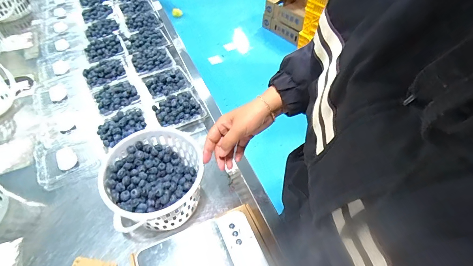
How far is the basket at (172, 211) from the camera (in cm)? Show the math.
Edges: (97, 178), (202, 178)
Real span: about 19.7 cm
Span in pixels = 202 - 97 = 105 px
Focal length: about 270 px
Distance from the camera = focal length * real span / span in pixels = 270 * 19.7 / 105 = 50.7 cm
